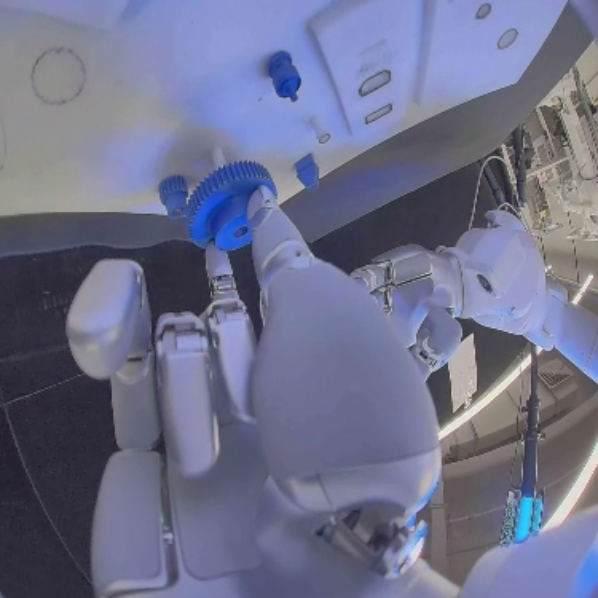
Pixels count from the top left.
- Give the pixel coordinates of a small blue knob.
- (174, 193)
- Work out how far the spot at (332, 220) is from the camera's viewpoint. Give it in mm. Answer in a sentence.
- The spot at (332, 220) is at a depth of 526 millimetres.
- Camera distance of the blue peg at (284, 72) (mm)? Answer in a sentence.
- The blue peg at (284, 72) is at a depth of 81 millimetres.
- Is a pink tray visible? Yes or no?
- No.
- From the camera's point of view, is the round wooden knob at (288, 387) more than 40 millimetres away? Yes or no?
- The camera can't see the round wooden knob from here.
